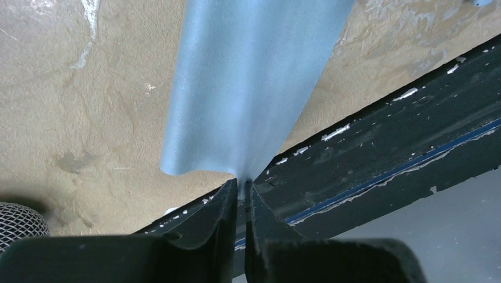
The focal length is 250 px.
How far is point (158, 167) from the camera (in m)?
0.15
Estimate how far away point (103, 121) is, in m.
0.13
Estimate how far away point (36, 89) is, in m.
0.11
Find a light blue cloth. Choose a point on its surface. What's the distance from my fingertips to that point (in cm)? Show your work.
Where the fingertips would meet: at (240, 185), depth ≈ 14.8 cm
Light blue cloth: at (256, 44), depth ≈ 11.2 cm
Ahead = object depth − fingertip depth = 11.2 − 14.8 = -3.6 cm
Right of the fingertips ≈ 0.9 cm
Down from the fingertips ≈ -6.8 cm
Total distance = √(ahead² + right² + down²) = √((-3.6)² + 0.9² + (-6.8)²) = 7.7 cm
